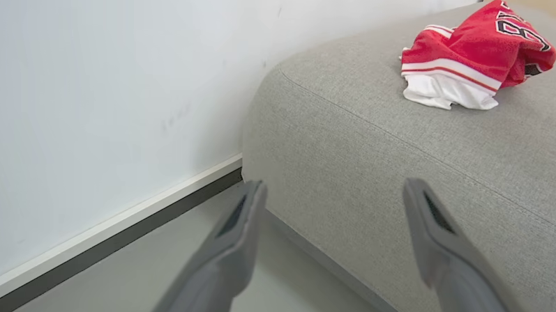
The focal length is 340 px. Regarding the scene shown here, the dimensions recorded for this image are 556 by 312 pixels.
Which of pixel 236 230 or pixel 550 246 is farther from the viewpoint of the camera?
pixel 550 246

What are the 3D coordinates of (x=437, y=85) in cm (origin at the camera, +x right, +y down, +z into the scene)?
(19.5, -8.8, 39.7)

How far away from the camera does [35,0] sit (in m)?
0.376

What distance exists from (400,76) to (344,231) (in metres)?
0.227

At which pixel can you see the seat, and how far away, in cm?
(508,175), 32.9 cm

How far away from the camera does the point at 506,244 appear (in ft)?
1.027

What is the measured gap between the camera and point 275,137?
19.46 inches

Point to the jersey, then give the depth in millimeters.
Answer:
(480, 53), 362 millimeters

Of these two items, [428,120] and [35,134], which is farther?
[35,134]

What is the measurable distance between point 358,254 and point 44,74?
43.7cm

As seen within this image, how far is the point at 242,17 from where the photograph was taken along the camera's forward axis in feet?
1.881

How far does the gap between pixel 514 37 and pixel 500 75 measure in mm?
43

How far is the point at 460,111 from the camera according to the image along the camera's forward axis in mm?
392

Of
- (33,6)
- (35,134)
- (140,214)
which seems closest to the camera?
(33,6)

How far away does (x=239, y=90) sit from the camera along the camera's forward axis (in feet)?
2.142

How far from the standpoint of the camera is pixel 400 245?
39.3cm

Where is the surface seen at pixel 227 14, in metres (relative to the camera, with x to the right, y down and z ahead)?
(-0.077, -0.222, 0.551)

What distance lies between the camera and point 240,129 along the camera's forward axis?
0.714m

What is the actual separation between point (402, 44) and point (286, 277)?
440 mm
